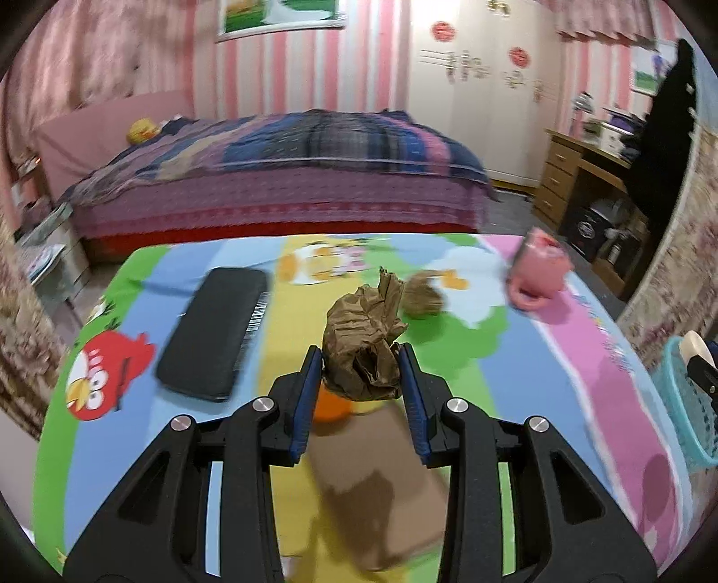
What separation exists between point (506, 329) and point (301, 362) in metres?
0.208

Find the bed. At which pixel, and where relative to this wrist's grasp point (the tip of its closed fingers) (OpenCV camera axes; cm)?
(278, 170), offset (-28.4, -44.4, 77.1)

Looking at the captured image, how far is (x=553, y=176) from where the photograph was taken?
161.5 centimetres

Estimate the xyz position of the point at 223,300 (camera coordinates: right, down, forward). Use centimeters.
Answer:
(-13.5, 1.5, 25.5)

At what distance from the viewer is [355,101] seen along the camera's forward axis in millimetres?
2359

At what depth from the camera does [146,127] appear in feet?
4.607

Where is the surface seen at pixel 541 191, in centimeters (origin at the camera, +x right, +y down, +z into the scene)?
(147.9, -76.2, 179.5)

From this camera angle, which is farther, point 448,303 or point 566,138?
point 566,138

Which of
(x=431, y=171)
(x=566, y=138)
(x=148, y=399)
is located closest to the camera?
(x=148, y=399)

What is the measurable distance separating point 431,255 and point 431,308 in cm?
11.4

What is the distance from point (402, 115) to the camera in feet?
6.454

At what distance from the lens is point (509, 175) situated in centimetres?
225.8

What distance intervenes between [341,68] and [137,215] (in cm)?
234.4

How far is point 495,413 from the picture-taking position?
188 millimetres

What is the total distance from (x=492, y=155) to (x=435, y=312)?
252.9 centimetres

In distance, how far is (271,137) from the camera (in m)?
0.948

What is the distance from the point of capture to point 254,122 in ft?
5.279

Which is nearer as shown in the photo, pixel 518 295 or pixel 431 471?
pixel 431 471
